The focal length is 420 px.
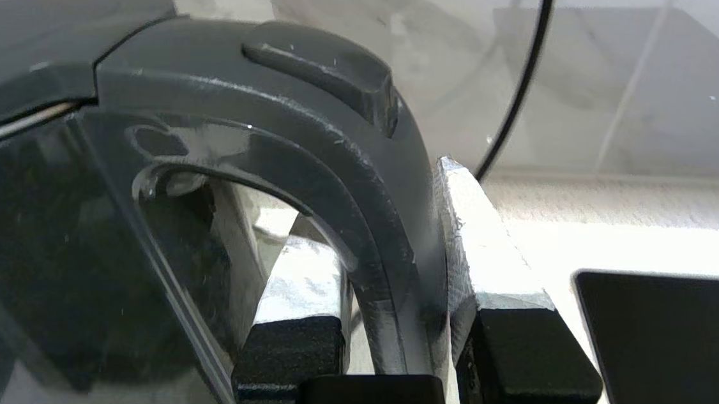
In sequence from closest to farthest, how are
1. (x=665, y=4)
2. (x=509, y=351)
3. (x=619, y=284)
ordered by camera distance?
(x=509, y=351)
(x=665, y=4)
(x=619, y=284)

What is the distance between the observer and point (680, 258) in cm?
32.2

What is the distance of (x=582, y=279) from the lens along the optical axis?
31.4 cm

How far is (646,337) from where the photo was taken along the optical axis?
0.916 ft

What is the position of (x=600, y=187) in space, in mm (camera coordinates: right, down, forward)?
(199, -12, 342)

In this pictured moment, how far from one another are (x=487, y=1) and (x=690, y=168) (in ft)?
0.707

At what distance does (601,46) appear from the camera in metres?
0.270

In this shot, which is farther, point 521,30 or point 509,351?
point 521,30

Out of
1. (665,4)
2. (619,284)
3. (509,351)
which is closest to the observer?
(509,351)

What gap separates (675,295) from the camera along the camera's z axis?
30.0cm

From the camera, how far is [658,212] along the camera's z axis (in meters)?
0.339

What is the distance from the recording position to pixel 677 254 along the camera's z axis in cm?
32.5

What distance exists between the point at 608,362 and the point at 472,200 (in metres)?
0.236

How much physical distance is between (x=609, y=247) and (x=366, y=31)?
25.5cm

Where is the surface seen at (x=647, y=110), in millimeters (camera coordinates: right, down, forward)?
(207, -65, 296)

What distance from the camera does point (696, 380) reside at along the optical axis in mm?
258

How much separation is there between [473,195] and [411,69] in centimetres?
21.3

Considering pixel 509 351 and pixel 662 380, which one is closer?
pixel 509 351

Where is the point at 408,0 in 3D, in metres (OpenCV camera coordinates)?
(0.032, -0.130, 0.266)

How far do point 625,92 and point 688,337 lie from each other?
6.74 inches

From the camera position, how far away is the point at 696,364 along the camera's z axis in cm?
26.5

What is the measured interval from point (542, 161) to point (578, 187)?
3.9 centimetres

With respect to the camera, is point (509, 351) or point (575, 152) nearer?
point (509, 351)
